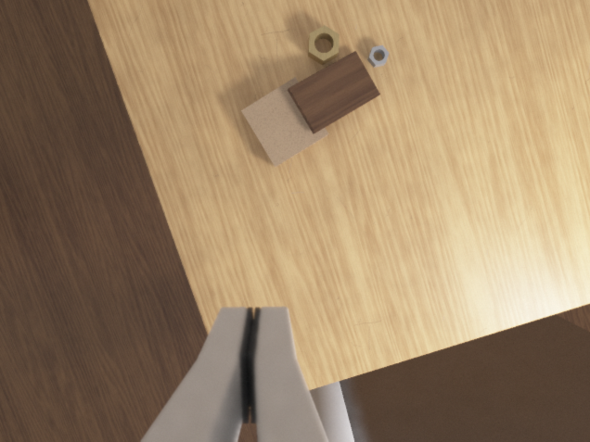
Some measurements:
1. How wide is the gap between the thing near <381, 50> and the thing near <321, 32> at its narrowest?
3 cm
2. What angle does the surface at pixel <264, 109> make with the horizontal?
0 degrees
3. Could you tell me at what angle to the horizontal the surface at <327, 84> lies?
14 degrees
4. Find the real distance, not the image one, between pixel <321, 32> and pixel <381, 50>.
7 cm
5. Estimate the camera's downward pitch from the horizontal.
84 degrees
